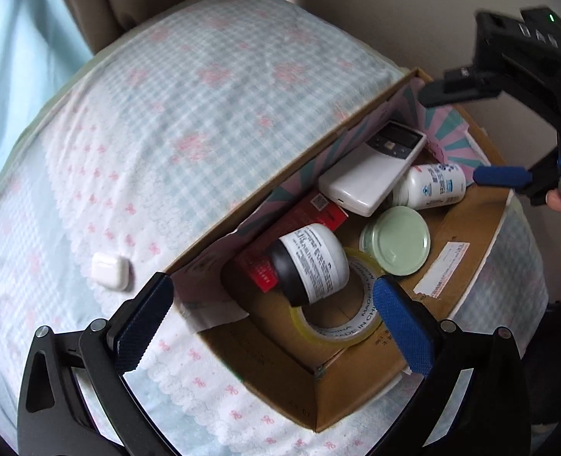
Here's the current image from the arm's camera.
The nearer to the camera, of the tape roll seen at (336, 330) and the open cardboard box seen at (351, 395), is the open cardboard box.
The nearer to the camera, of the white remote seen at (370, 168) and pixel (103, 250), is the white remote seen at (370, 168).
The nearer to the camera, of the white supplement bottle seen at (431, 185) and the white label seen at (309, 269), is the white label.
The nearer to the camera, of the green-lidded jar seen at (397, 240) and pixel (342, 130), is pixel (342, 130).
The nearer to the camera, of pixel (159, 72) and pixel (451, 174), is pixel (451, 174).
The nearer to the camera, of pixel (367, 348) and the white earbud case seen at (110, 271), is pixel (367, 348).
